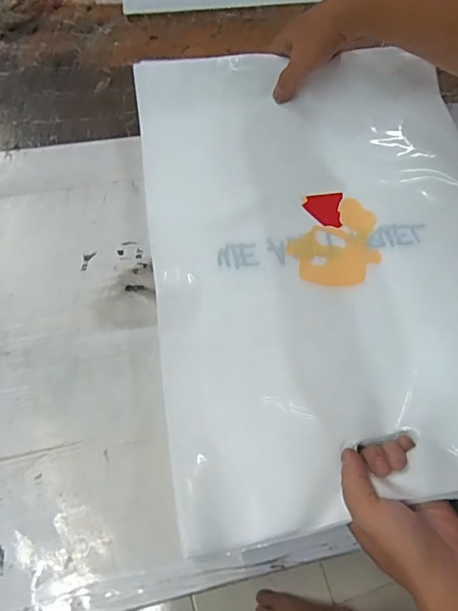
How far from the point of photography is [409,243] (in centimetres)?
47.2

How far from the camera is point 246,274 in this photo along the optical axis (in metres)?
0.461

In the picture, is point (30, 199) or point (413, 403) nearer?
point (413, 403)

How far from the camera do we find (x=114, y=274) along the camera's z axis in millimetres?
487

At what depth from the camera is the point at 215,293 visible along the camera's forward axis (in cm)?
45.2

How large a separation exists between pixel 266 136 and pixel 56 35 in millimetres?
310

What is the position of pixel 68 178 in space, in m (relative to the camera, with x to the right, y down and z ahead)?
(-0.170, -0.139, 0.534)

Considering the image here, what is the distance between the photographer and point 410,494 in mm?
357

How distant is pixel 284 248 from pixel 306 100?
18.4 centimetres

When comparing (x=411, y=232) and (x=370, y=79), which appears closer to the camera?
(x=411, y=232)

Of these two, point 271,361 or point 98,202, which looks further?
point 98,202

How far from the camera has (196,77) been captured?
53.1cm

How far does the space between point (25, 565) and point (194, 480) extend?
0.156 m

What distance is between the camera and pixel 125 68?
0.594m

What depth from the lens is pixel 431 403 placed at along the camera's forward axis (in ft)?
1.332

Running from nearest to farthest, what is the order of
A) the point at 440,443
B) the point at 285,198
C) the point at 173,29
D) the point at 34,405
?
the point at 440,443 → the point at 34,405 → the point at 285,198 → the point at 173,29

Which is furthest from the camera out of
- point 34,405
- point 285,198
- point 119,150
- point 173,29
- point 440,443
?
point 173,29

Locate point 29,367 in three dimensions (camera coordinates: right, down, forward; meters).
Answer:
(-0.179, 0.056, 0.457)

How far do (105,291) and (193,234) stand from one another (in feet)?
0.336

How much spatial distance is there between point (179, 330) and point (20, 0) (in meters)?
0.516

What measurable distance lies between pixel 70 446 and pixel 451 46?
470 millimetres

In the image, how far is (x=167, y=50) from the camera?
2.038 ft

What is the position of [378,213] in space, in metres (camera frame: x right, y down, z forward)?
(0.161, -0.098, 0.484)
